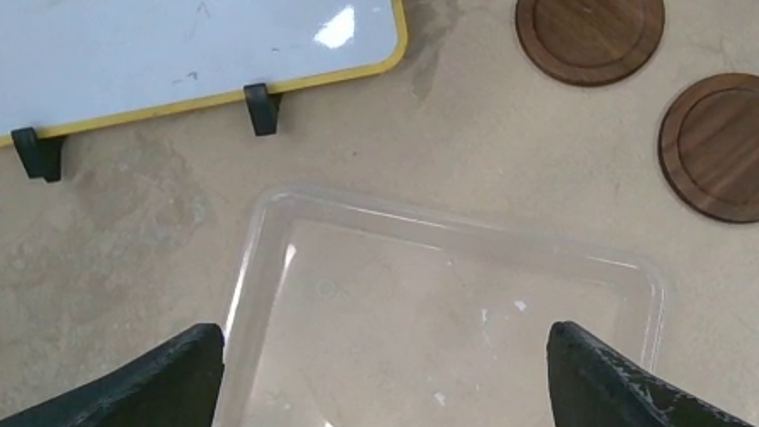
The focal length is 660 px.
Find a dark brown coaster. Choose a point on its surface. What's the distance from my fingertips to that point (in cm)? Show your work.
Where the fingertips would meet: at (383, 338), depth ≈ 14.8 cm
Dark brown coaster: at (739, 145), depth ≈ 38.4 cm
Ahead = object depth − fingertip depth = 38.4 − 14.8 = 23.6 cm
Right of the fingertips ≈ 19.4 cm
Down from the fingertips ≈ -7.2 cm
Distance = √(ahead² + right² + down²) = √(23.6² + 19.4² + (-7.2)²) = 31.4 cm
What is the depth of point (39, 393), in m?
0.411
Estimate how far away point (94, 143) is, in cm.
43.3
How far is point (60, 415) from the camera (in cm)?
9.0
